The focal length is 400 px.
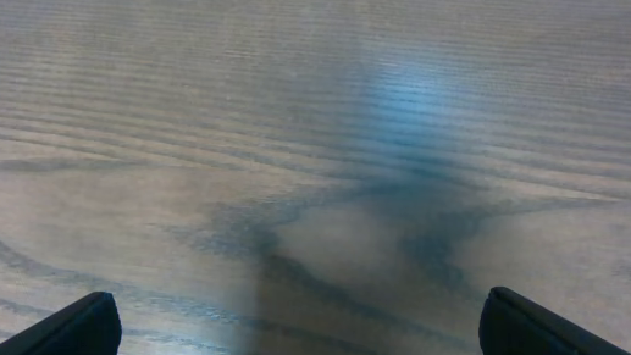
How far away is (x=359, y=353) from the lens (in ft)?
0.598

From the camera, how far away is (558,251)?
7.86 inches

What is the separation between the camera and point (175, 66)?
9.51 inches

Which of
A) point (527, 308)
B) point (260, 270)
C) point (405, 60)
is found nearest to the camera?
point (527, 308)

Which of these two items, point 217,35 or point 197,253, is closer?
point 197,253

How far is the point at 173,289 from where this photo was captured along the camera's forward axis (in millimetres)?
192

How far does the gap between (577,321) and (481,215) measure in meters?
0.062

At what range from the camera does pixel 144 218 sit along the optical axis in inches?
8.08

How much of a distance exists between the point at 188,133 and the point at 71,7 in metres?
0.138

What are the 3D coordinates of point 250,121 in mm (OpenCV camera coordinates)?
(-38, -32, 227)

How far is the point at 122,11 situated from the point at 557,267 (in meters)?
0.299

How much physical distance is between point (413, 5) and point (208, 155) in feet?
0.538

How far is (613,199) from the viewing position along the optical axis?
0.210m

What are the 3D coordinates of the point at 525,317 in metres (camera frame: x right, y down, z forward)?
(0.040, 0.027, 0.079)

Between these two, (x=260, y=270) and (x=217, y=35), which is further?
(x=217, y=35)

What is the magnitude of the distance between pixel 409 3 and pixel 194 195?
0.184 meters

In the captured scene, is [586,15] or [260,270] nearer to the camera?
[260,270]

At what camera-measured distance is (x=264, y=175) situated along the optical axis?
21.5 cm

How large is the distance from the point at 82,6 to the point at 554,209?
0.317 m

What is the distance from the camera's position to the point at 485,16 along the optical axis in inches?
10.07

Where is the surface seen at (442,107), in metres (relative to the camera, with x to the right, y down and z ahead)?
(0.072, -0.040, 0.230)

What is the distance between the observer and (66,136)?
223 millimetres

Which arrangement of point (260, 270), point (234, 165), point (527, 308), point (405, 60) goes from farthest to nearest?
point (405, 60), point (234, 165), point (260, 270), point (527, 308)
